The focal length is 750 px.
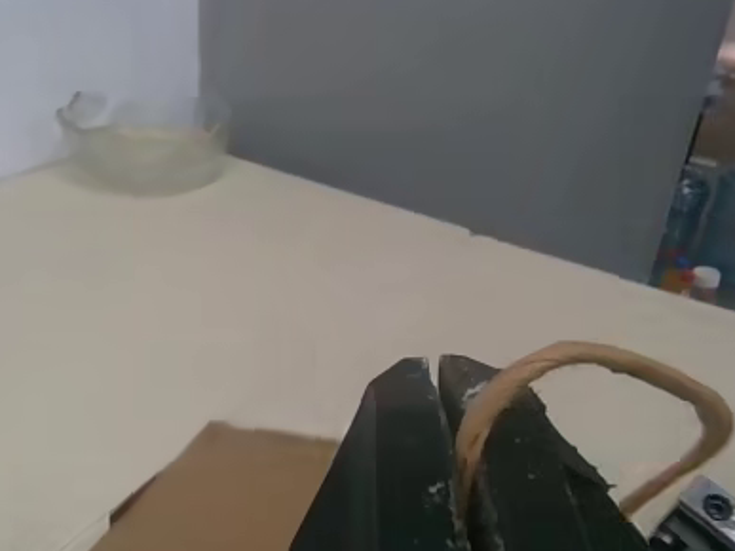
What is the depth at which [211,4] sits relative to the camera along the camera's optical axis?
90.1cm

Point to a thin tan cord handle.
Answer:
(604, 384)

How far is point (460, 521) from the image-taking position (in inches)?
2.42

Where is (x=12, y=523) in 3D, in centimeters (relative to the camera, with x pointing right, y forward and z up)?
(-16.7, 35.4, -11.7)

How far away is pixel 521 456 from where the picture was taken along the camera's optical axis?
2.69 inches

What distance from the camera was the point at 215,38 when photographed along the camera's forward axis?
0.916m

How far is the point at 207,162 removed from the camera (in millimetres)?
793

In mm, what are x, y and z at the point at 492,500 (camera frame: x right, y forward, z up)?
(11, 63, -19)

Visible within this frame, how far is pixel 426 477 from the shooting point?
0.213 ft

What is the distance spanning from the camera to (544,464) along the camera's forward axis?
68 mm

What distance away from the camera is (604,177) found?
83.9 centimetres
